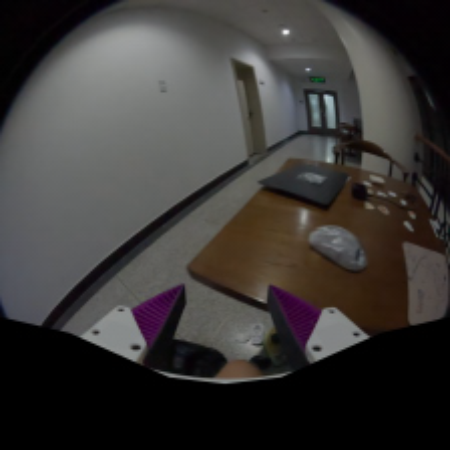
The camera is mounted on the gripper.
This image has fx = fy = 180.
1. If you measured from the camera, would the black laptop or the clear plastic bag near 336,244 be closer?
clear plastic bag
